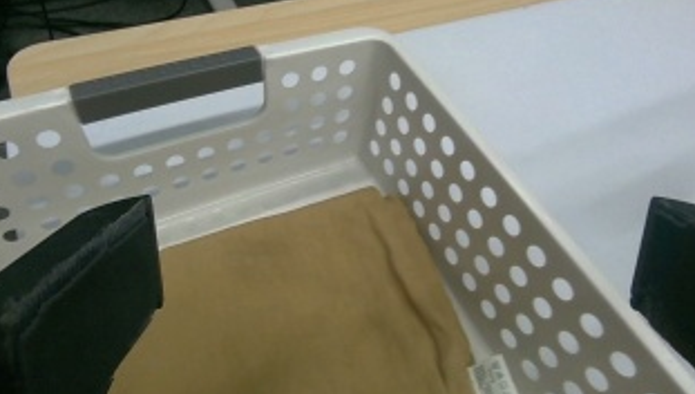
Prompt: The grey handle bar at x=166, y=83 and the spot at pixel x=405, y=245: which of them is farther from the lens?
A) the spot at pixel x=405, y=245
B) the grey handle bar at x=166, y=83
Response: A)

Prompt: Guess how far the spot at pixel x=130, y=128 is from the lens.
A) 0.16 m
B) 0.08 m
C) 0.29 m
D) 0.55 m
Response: C)

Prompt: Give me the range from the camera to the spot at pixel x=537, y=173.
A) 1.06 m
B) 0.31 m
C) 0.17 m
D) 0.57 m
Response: B)

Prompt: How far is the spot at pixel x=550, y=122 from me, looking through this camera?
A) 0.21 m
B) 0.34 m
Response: B)

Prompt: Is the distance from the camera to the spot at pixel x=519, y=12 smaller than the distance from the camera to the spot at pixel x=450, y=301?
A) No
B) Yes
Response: A)

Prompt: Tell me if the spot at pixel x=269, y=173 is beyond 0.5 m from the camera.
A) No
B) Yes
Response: A)

